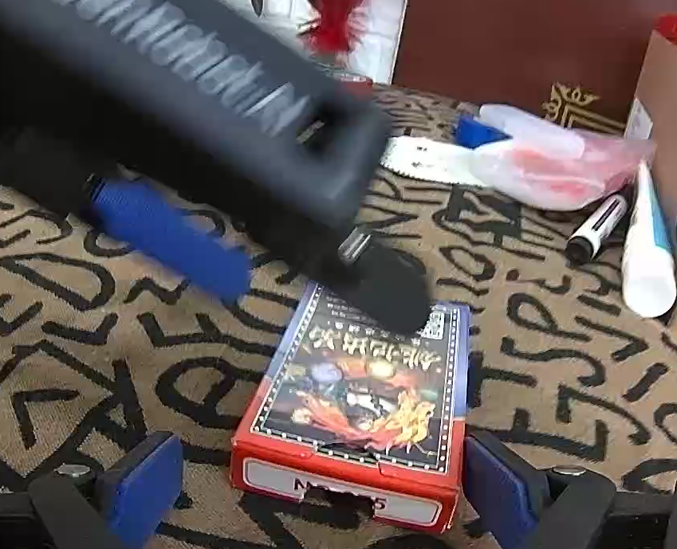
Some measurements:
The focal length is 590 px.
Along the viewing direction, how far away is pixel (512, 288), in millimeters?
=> 268 mm.
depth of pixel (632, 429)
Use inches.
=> Approximately 7.5 in.
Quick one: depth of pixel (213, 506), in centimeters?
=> It's about 14.8 cm away.
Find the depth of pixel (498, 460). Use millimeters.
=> Depth: 118 mm.
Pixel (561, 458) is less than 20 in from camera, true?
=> Yes
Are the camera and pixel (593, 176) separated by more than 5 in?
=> Yes
